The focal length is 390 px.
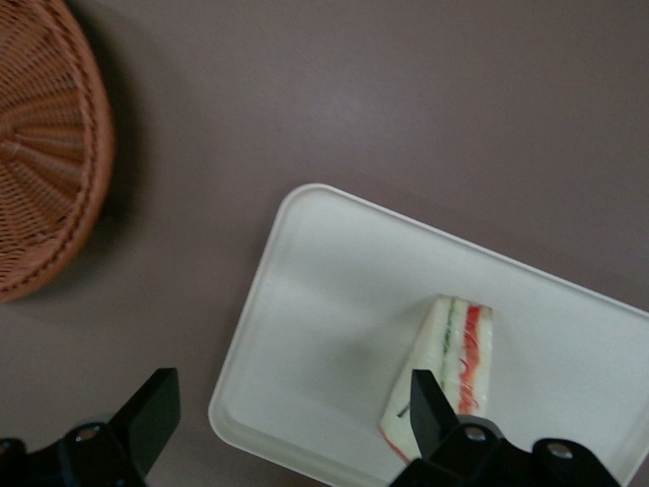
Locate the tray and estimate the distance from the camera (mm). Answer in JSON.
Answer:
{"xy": [335, 325], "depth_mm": 358}

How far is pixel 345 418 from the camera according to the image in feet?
1.223

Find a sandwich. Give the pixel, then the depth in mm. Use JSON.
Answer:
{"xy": [451, 355], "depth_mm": 311}

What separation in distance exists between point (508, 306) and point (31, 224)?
43.0 cm

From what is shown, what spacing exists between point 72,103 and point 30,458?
32.0cm

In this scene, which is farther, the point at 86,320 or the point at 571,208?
the point at 86,320

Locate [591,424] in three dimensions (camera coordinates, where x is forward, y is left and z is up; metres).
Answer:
(0.351, -0.237, -0.158)

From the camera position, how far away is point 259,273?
35.3cm

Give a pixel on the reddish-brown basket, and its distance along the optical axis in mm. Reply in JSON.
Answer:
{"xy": [42, 152], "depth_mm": 340}

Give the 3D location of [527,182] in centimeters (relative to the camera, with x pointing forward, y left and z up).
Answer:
(32.1, -16.5, 5.5)

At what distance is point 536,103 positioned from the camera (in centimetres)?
31.1

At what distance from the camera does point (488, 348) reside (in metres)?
0.320

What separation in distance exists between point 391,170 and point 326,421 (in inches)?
9.51

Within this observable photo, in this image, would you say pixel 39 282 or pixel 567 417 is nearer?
pixel 39 282

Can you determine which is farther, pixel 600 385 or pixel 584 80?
pixel 600 385

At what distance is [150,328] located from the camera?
0.377m

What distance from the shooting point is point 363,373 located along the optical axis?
14.31 inches

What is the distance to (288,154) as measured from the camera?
336mm

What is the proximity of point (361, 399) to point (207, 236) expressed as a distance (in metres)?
0.207

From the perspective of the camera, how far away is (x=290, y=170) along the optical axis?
0.339 m
